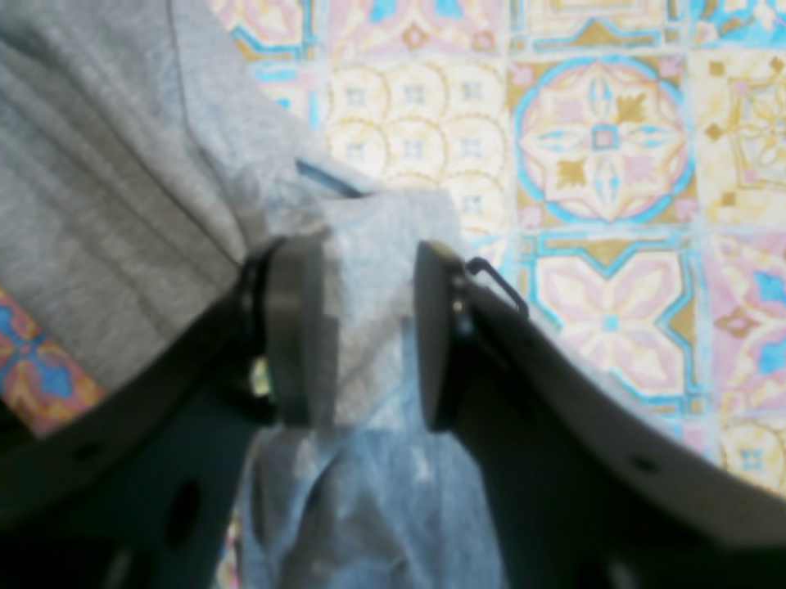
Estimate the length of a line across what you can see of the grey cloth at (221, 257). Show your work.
True span ≈ 14.5 cm
Edges: (87, 370), (335, 162)
Apparent span = √((335 − 87)² + (370 − 162)²) = 324 px
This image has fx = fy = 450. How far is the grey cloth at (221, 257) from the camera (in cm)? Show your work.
Depth = focal length × true span / apparent span = 450 × 14.5 / 324 = 20.1 cm
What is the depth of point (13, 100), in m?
0.21
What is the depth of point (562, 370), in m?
0.07
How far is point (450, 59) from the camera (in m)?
0.22
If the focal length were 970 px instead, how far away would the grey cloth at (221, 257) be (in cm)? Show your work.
Depth = focal length × true span / apparent span = 970 × 14.5 / 324 = 43.4 cm
